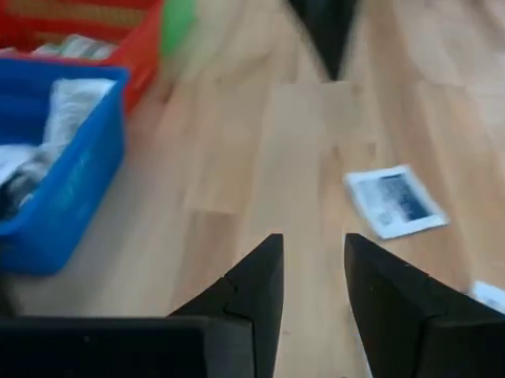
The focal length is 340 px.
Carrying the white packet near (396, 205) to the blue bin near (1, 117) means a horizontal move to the left in the frame.
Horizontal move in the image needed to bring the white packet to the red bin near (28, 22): left.
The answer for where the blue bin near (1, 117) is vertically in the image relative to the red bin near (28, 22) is down.
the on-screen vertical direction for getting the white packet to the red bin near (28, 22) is up
